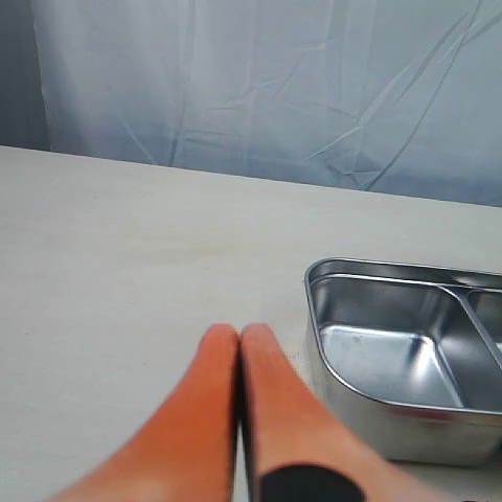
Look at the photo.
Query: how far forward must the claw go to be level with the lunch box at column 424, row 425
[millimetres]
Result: It's 138mm.
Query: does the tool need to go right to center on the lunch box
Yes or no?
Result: Yes.
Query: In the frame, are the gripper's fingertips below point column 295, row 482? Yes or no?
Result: No.
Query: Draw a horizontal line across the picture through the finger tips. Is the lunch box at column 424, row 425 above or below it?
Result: In the picture, the lunch box at column 424, row 425 is below the finger tips.
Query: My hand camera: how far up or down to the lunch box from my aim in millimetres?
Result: Shift 138mm down to line up.
